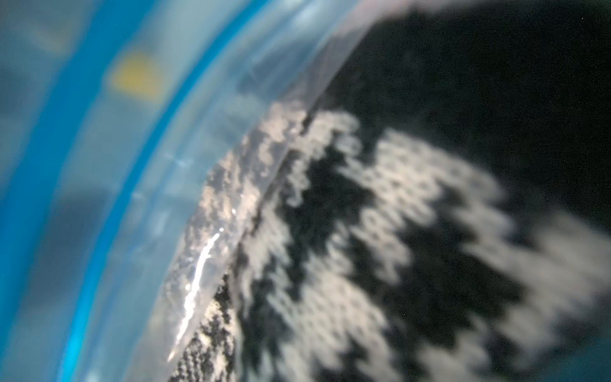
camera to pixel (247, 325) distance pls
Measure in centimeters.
8.3 centimeters
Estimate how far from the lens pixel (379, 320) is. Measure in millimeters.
61 millimeters
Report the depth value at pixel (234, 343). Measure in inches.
3.4 inches
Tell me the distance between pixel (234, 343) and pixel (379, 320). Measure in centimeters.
5.9 centimeters
